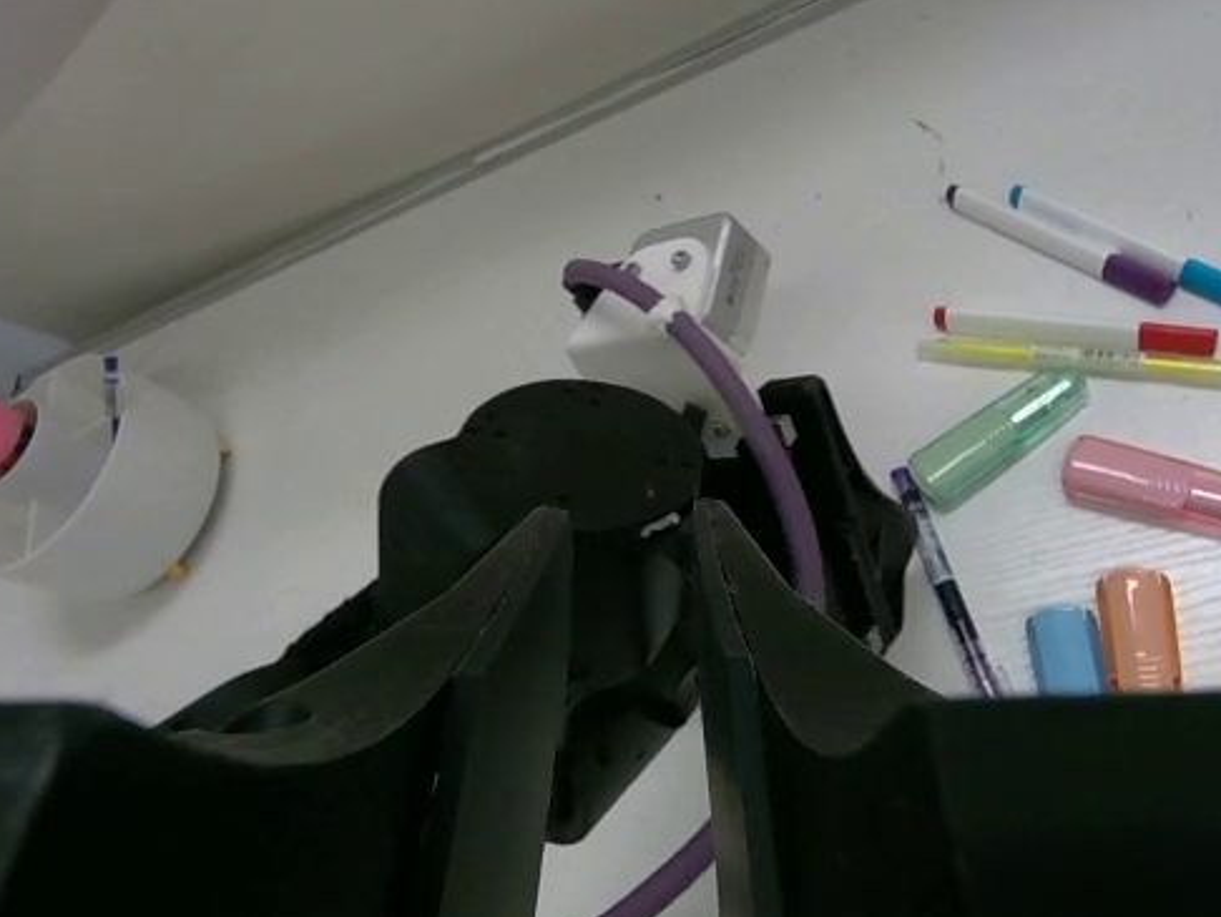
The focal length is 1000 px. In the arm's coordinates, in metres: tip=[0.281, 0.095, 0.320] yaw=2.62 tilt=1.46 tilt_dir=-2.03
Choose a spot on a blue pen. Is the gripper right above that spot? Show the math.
Blue pen: at (930, 553)
Where the gripper would land: (1019, 827)
Gap right in the picture ≈ -0.016 m
Gap up in the picture ≈ 0.112 m
Picture right, in the arm's axes = (cos(yaw), sin(yaw)) = (cos(2.62), sin(2.62)) = (-0.867, 0.498)
Picture up, in the arm's axes = (-sin(yaw), cos(yaw)) = (-0.498, -0.867)
Move = gap right * picture right + gap up * picture up = -0.016 * (-0.867, 0.498) + 0.112 * (-0.498, -0.867) = (-0.042, -0.105) m
New position = tip + move = (0.281, 0.095) + (-0.042, -0.105) = (0.239, -0.010) m
Length of the move = sqrt((-0.042)^2 + (-0.105)^2) = 0.113 m
Lined up (within 0.02 m)? 0.113 >= 0.02, so no
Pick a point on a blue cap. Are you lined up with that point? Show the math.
Blue cap: at (1209, 282)
Where the gripper would land: (1019, 827)
Gap right in the picture ≈ 0.122 m
Gap up in the picture ≈ 0.206 m
Picture right, in the arm's axes = (cos(yaw), sin(yaw)) = (cos(2.62), sin(2.62)) = (-0.867, 0.498)
Picture up, in the arm's axes = (-sin(yaw), cos(yaw)) = (-0.498, -0.867)
Move = gap right * picture right + gap up * picture up = 0.122 * (-0.867, 0.498) + 0.206 * (-0.498, -0.867) = (-0.208, -0.118) m
New position = tip + move = (0.281, 0.095) + (-0.208, -0.118) = (0.073, -0.023) m
Length of the move = sqrt((-0.208)^2 + (-0.118)^2) = 0.239 m
Lined up (within 0.02 m)? 0.239 >= 0.02, so no
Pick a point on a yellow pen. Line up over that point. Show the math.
Yellow pen: at (1099, 363)
Where the gripper would land: (1019, 827)
Gap right in the picture ≈ 0.071 m
Gap up in the picture ≈ 0.182 m
Picture right, in the arm's axes = (cos(yaw), sin(yaw)) = (cos(2.62), sin(2.62)) = (-0.867, 0.498)
Picture up, in the arm's axes = (-sin(yaw), cos(yaw)) = (-0.498, -0.867)
Move = gap right * picture right + gap up * picture up = 0.071 * (-0.867, 0.498) + 0.182 * (-0.498, -0.867) = (-0.152, -0.122) m
New position = tip + move = (0.281, 0.095) + (-0.152, -0.122) = (0.129, -0.027) m
Length of the move = sqrt((-0.152)^2 + (-0.122)^2) = 0.195 m
Lined up before moving (within 0.02 m)? 0.195 >= 0.02, so no
